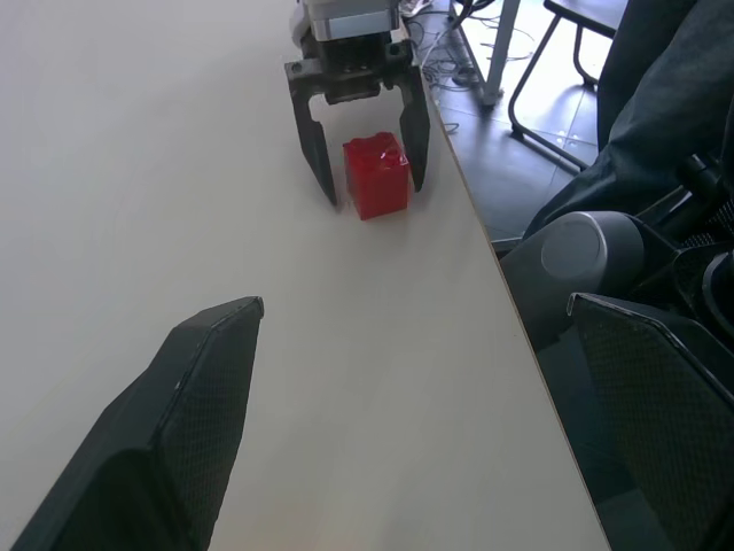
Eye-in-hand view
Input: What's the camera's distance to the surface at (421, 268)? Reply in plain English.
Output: 26.5 centimetres or so.
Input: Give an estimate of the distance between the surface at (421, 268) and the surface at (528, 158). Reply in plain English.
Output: It comes to 109.9 centimetres.
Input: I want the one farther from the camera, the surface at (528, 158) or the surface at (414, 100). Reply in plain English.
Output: It's the surface at (528, 158).
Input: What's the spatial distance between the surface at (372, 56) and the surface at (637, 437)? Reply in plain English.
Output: Roughly 24.0 centimetres.
